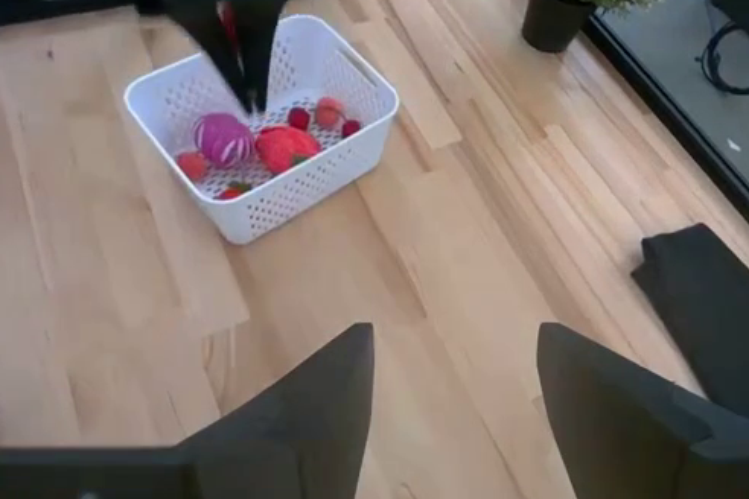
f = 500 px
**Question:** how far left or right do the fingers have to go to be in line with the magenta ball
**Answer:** left by 18.4 centimeters

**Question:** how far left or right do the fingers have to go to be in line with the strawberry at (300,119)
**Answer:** left by 12.9 centimeters

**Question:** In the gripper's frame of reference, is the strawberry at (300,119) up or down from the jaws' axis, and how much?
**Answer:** up by 0.8 centimeters

